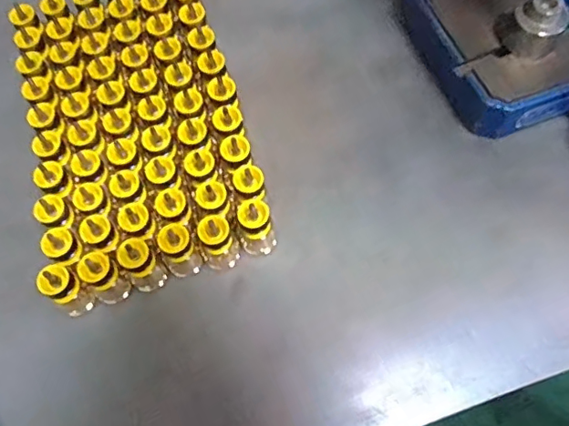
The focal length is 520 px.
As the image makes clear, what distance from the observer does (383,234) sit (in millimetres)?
448

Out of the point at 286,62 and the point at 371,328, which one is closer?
the point at 371,328

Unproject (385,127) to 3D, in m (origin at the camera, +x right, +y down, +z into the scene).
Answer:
(0.095, -0.080, 0.496)

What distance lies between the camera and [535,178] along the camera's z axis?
47.3 centimetres

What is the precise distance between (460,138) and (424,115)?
4.0cm

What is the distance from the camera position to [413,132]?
1.611 ft

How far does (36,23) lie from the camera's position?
1.668 ft

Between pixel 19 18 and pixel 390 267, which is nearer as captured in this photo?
pixel 390 267

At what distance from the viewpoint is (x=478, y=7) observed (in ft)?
1.56

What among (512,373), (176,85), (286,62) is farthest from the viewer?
(286,62)

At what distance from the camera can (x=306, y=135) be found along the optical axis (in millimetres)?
494

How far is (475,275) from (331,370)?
14.7 cm

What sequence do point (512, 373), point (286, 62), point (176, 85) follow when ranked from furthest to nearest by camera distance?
point (286, 62) > point (176, 85) > point (512, 373)

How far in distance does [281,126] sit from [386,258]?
0.16m

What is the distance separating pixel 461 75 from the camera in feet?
1.61

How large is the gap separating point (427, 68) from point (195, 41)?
228 millimetres

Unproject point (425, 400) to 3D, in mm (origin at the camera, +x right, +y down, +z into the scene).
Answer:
(107, 143, 395)

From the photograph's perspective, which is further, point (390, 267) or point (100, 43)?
point (100, 43)

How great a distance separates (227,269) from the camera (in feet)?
1.48

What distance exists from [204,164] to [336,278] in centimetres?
14.6

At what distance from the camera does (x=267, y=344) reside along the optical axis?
1.370 ft

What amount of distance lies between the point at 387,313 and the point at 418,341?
3.2 cm

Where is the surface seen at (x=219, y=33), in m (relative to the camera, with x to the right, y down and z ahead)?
(-0.068, -0.187, 0.541)
